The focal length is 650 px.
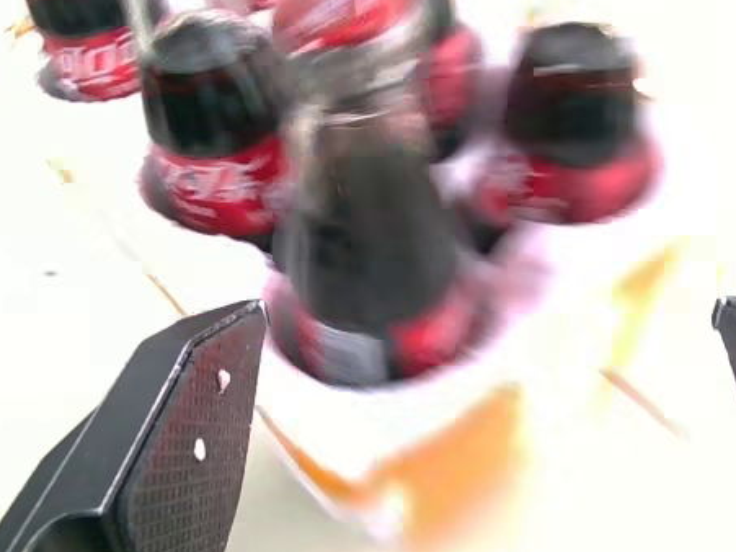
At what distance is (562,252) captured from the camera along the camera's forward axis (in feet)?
0.521

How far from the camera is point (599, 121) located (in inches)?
6.05

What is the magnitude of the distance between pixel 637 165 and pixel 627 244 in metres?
0.021

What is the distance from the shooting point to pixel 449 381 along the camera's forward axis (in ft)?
0.464

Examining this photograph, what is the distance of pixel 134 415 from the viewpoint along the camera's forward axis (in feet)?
0.219

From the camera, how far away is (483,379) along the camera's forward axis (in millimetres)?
141

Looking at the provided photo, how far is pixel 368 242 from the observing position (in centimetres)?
12.5

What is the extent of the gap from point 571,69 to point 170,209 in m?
0.106

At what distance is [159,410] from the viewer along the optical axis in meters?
0.067

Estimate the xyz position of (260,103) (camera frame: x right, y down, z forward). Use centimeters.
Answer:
(-2.6, -4.2, 15.8)

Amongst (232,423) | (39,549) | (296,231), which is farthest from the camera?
(296,231)

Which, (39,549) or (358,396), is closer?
(39,549)

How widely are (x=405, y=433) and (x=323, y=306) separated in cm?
3.2

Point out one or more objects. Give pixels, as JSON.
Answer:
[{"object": "bottles", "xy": [371, 222]}]

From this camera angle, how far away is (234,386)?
87 mm

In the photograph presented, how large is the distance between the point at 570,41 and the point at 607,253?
0.171 feet

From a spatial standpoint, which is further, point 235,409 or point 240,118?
point 240,118

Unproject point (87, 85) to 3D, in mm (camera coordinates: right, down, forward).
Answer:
(-93, -63, 217)
